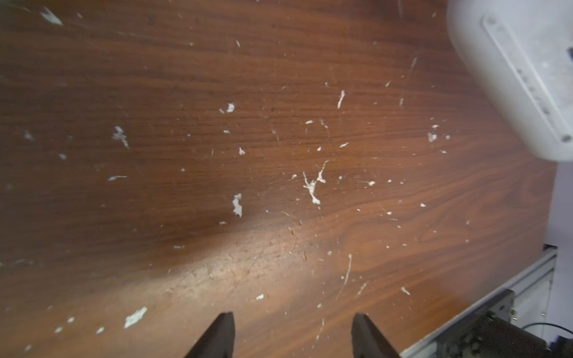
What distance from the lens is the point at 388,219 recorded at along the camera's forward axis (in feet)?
0.72

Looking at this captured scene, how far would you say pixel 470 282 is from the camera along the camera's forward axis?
304 mm

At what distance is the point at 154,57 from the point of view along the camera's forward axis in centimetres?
12.5

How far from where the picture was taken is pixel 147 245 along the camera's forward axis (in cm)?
12.6

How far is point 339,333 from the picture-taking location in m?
0.20

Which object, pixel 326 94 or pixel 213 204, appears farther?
pixel 326 94

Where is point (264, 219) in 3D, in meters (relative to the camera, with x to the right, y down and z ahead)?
(-0.016, 0.029, 0.160)

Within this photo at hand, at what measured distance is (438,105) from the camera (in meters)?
0.23

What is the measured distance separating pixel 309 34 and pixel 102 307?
21.0cm

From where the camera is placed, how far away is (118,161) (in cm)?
11.9

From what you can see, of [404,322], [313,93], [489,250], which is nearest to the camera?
[313,93]

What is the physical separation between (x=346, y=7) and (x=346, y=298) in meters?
0.24

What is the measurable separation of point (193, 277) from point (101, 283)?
4.6 cm

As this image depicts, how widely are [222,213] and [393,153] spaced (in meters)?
0.17

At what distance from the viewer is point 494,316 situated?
12.09 inches

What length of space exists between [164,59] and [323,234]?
0.16 metres

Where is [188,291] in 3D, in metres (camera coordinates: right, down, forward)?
(-0.063, 0.068, 0.137)

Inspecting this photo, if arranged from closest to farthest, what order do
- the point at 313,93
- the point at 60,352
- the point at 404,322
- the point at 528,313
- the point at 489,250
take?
the point at 60,352, the point at 313,93, the point at 404,322, the point at 489,250, the point at 528,313

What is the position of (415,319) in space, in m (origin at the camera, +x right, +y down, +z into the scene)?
(0.157, 0.161, 0.253)

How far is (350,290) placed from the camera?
0.674ft

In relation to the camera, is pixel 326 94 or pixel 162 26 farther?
pixel 326 94

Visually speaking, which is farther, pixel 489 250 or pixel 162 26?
pixel 489 250

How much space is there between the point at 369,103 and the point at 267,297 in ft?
0.58
